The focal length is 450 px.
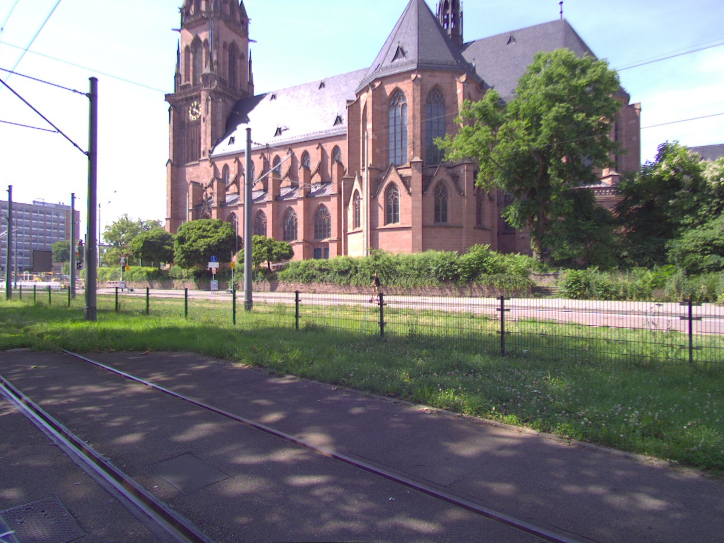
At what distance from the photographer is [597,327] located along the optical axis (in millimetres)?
14107

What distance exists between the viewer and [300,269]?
40898mm

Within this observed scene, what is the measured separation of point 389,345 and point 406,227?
3346 centimetres

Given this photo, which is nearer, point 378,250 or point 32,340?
point 32,340

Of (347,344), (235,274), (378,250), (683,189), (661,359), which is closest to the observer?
(661,359)

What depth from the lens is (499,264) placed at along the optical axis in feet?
103

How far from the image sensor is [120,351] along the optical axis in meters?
8.64

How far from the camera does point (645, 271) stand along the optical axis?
30.9 meters

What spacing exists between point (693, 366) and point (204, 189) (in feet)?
242

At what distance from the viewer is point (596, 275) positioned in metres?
30.5

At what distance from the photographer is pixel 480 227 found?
44470 millimetres

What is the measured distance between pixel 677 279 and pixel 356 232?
26417mm

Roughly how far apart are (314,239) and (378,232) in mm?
17774

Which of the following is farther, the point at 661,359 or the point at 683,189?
the point at 683,189

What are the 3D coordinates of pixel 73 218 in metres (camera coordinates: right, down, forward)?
(-20.15, -3.58, 30.06)

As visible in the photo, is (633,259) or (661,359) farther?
(633,259)

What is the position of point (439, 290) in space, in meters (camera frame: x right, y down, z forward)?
(5.50, 1.31, 33.00)

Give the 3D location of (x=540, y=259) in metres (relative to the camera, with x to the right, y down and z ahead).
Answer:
(13.70, -0.93, 36.01)

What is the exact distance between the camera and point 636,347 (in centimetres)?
894

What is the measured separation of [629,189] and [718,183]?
8.79 m

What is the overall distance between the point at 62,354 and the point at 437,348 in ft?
24.6

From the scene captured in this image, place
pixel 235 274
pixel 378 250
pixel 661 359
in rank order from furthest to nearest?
pixel 235 274 → pixel 378 250 → pixel 661 359

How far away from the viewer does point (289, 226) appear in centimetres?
6056
